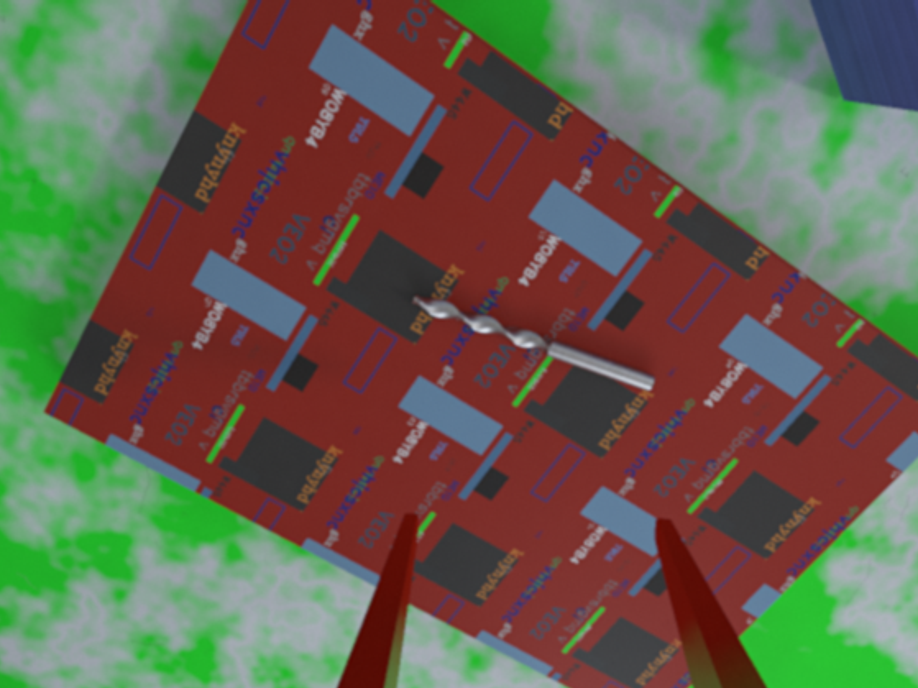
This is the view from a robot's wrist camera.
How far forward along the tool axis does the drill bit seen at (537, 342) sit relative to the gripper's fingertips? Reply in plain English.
0.048 m along the approach axis.
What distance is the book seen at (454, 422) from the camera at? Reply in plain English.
Depth: 0.217 m.
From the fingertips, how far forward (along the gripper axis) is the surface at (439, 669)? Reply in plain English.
0.060 m more.
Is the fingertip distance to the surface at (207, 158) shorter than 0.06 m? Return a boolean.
false
